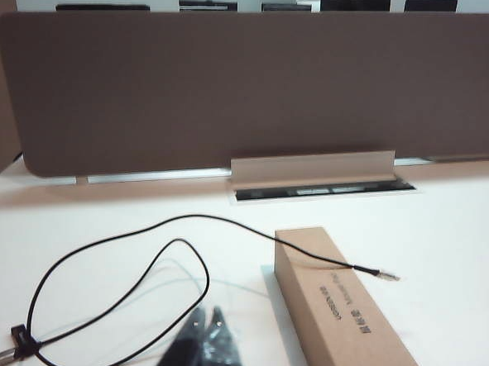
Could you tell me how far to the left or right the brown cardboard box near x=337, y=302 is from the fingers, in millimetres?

96 millimetres to the right, approximately.

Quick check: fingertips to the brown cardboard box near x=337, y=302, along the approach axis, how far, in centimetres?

About 19.2 centimetres along the axis.

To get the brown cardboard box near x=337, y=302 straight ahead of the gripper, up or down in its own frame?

Shift down.

